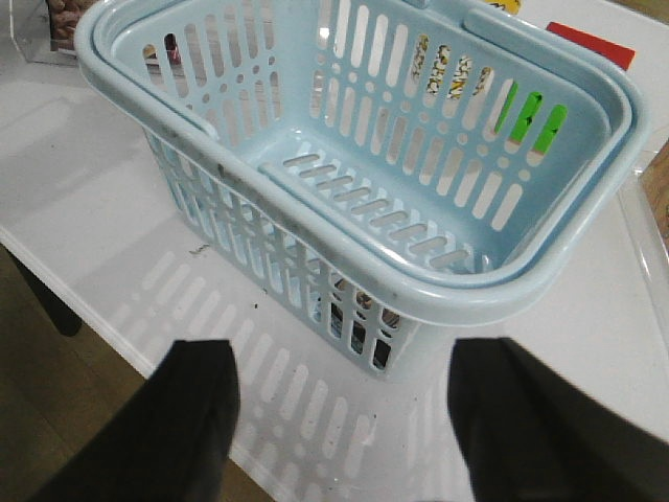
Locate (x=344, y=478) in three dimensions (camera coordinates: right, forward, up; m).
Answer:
(0.009, 0.350, -0.162)

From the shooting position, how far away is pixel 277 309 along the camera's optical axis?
42.0cm

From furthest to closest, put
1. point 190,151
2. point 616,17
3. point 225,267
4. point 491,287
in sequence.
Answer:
point 616,17
point 225,267
point 190,151
point 491,287

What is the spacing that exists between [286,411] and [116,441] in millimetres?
307

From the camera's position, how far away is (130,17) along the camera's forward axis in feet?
1.103

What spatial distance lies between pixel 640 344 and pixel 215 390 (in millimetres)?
433

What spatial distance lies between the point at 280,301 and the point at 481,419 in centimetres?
33.1

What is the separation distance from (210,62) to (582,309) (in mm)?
367

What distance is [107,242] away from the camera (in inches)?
17.63

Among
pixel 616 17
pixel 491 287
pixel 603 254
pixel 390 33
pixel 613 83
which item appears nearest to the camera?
pixel 491 287

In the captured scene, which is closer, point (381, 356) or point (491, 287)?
point (491, 287)

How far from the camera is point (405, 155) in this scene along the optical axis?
466mm

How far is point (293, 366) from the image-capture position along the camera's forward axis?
1.290 ft

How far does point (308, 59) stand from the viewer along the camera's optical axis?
470 mm

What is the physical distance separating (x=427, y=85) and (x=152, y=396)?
1.198ft

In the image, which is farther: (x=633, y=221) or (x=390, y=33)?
(x=633, y=221)

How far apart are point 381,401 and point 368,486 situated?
5.9 centimetres

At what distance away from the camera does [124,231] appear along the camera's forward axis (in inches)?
17.91

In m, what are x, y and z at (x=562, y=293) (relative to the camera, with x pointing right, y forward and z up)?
(0.200, 0.448, -0.047)

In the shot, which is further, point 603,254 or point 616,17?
point 616,17

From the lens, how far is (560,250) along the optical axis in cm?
23.7

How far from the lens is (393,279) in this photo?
0.726ft

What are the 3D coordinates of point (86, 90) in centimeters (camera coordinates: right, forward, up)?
(-26.5, 56.1, 16.0)
